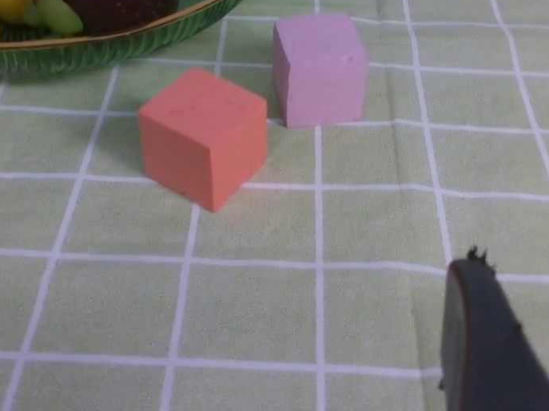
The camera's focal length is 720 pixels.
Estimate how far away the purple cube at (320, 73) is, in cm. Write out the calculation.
Actual size ≈ 4.9 cm
Edge pixels: (315, 14), (325, 124)
Apparent size = √((325 - 315)² + (124 - 14)²) = 110 px
Distance = focal length × actual size / apparent size = 720 × 4.9 / 110 = 32.1 cm
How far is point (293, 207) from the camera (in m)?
0.286
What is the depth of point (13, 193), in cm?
28.9
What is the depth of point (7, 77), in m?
0.342
